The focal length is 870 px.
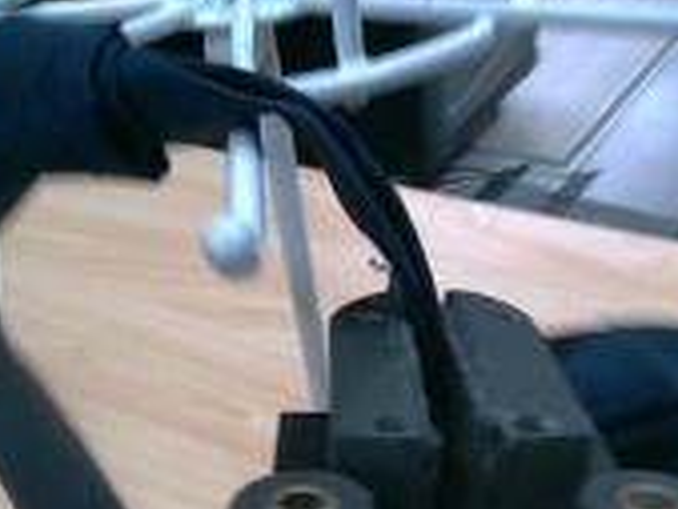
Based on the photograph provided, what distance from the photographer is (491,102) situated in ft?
6.244

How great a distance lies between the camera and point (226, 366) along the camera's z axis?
15.05 inches

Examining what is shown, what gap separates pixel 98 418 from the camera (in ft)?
1.197

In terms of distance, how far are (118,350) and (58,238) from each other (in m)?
0.118

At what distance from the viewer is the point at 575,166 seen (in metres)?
1.772

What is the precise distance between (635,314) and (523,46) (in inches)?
67.04

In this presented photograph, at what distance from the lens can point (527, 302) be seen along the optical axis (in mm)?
393

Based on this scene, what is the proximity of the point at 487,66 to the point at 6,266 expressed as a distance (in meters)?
1.492

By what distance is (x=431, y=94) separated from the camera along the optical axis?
1.600 meters

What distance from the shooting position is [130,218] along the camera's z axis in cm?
50.2

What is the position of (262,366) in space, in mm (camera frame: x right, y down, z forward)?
(-33, 49, 379)

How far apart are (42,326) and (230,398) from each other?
118 millimetres

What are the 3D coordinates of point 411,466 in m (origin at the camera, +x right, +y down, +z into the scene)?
(0.006, 0.019, 0.076)

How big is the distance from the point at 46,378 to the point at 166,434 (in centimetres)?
7.5

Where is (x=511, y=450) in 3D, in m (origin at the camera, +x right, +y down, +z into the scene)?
(0.015, 0.017, 0.074)

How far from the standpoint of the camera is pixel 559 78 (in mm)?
2114

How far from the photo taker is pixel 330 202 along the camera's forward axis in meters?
0.488
